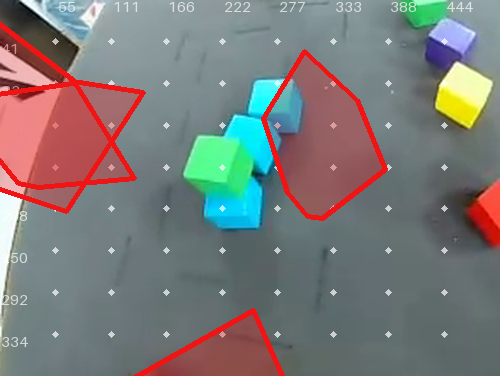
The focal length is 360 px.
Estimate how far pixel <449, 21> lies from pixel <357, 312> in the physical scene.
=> Roughly 9.1 in.
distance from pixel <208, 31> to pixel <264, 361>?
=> Roughly 12.2 in.
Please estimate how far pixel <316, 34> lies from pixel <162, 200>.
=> Roughly 7.7 in.
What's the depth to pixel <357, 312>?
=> Roughly 8.1 in.
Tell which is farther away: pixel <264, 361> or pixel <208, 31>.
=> Pixel <208, 31>.
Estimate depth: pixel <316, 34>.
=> Roughly 11.7 in.
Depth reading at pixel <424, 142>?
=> Roughly 9.1 in.
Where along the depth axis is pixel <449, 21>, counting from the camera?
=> Roughly 9.0 in.
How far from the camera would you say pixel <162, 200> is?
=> Roughly 11.3 in.
